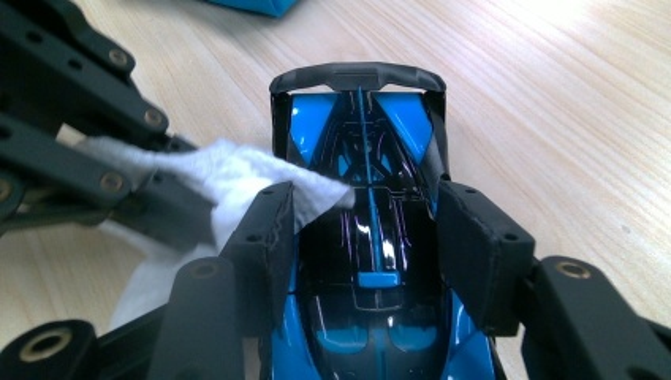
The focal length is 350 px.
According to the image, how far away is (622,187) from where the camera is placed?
15.0 cm

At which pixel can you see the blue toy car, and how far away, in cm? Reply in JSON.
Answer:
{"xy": [360, 125], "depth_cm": 11.3}

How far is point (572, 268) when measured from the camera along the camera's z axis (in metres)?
0.064

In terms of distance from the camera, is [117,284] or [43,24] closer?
[43,24]

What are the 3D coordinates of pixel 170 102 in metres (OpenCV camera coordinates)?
(-0.083, -0.044, 0.173)

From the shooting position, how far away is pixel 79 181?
0.084m

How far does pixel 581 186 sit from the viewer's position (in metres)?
0.150

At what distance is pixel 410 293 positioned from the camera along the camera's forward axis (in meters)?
0.084

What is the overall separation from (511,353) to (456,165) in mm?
80

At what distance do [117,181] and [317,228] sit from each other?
0.180 ft

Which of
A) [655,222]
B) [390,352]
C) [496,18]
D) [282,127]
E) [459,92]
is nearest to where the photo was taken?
[390,352]

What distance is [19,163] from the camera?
0.077 meters

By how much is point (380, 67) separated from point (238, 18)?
125 millimetres

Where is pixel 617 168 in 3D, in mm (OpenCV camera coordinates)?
(129, -10, 155)

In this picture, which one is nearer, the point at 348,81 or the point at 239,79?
the point at 348,81

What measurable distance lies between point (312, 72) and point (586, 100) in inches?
5.80

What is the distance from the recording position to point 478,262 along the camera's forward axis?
0.237 ft

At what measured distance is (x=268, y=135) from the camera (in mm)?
162
